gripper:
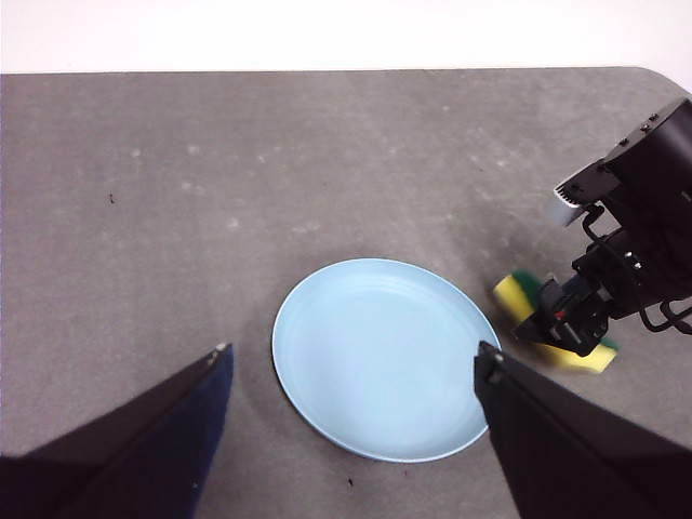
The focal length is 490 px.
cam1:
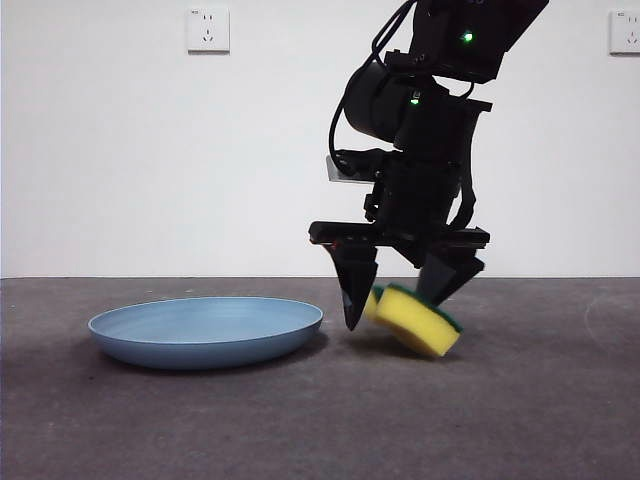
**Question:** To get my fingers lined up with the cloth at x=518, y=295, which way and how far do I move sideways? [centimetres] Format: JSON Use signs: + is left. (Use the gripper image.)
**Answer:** {"left_cm": -15.6}

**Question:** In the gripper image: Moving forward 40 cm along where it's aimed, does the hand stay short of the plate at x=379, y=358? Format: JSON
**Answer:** {"result": false}

